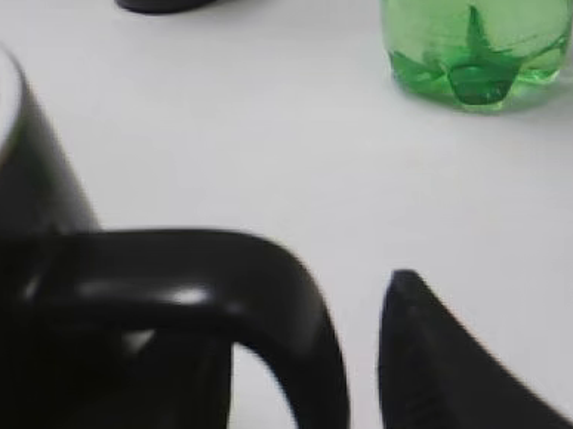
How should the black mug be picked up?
Grip it firmly by its handle and keep it upright.
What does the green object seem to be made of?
Clear green plastic
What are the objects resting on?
A plain white surface
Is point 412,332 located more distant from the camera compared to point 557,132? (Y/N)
N
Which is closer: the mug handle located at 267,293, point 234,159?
the mug handle located at 267,293
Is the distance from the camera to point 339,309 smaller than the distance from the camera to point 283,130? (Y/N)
Y
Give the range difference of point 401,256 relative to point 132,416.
4 in
